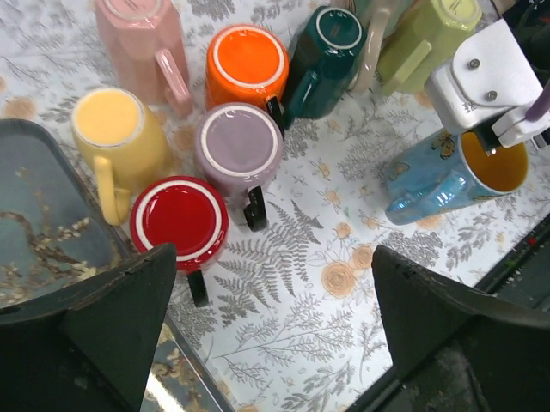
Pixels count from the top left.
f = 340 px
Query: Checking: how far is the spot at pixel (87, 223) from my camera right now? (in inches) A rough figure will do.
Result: 13 in
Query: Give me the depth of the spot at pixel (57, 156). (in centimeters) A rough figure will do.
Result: 35 cm
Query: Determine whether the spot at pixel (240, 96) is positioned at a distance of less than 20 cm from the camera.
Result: no
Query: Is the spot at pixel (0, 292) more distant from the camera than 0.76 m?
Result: no
